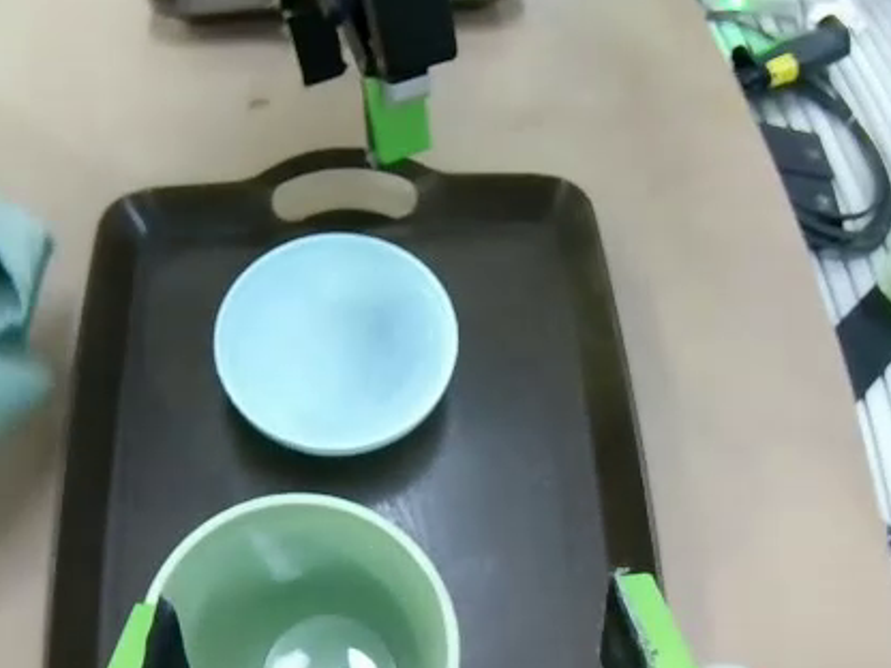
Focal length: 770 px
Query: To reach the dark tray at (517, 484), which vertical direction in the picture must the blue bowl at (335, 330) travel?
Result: Down.
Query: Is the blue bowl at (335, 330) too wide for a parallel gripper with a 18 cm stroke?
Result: No.
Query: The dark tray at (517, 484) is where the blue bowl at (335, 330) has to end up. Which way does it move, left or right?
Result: Right.
